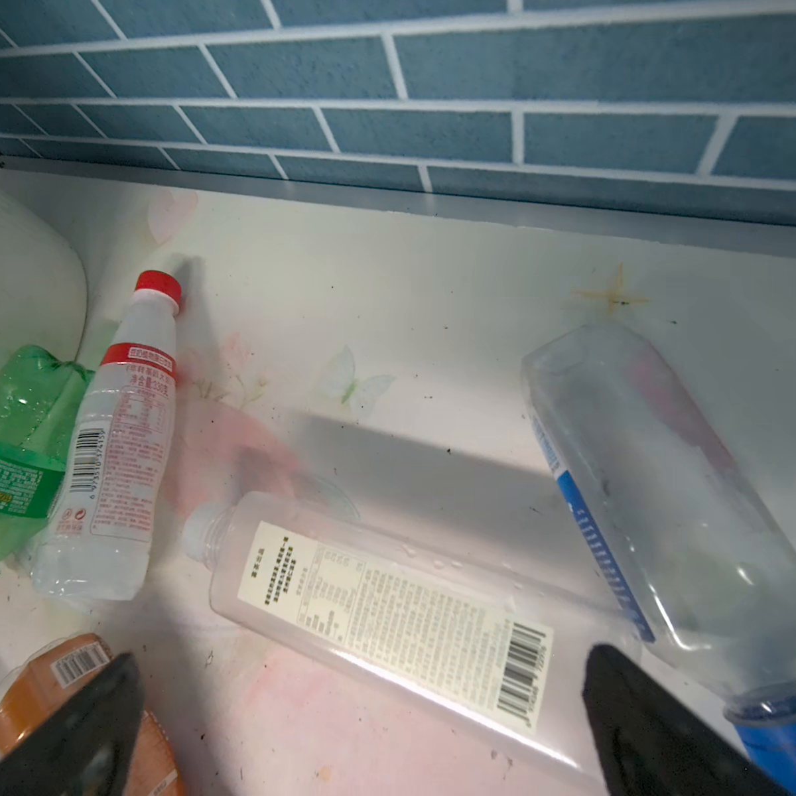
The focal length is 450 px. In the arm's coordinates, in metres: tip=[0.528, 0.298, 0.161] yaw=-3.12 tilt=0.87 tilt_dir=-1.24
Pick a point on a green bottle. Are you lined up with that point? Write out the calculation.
Green bottle: at (4, 479)
Going straight down, the gripper lands at: (429, 636)
Error right in the image ≈ -0.263 m
Error up in the image ≈ 0.079 m
Image right, in the arm's axes = (cos(yaw), sin(yaw)) = (cos(-3.12), sin(-3.12)) = (-1.000, -0.022)
Image up, in the arm's axes = (-sin(yaw), cos(yaw)) = (0.022, -1.000)
Move = error right · image right + error up · image up = -0.263 · (-1.000, -0.022) + 0.079 · (0.022, -1.000) = (0.265, -0.073) m
New position = tip + move = (0.528, 0.298) + (0.265, -0.073) = (0.793, 0.225) m
Distance to move = √(0.265² + (-0.073)²) = 0.275 m
Lined up (within 0.02 m)? 0.275 ≥ 0.02, so no
